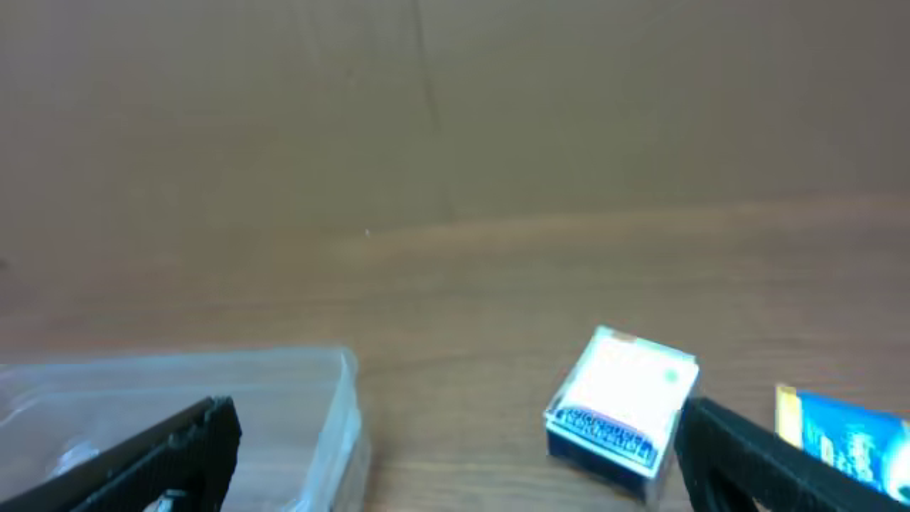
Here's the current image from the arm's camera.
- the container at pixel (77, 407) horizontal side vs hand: left
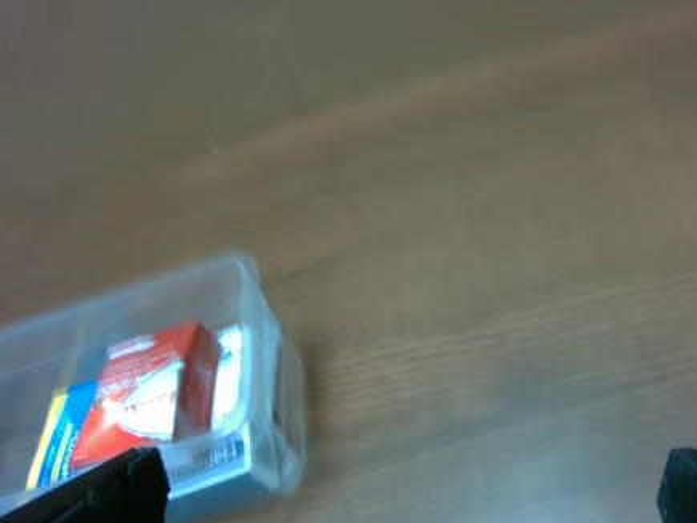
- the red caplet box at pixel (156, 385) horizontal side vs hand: left
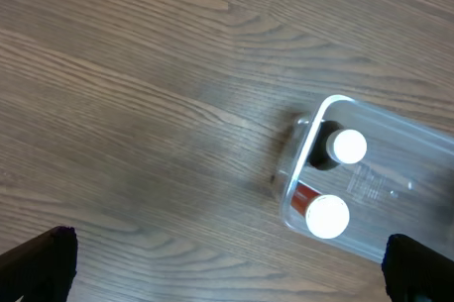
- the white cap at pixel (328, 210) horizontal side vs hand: right
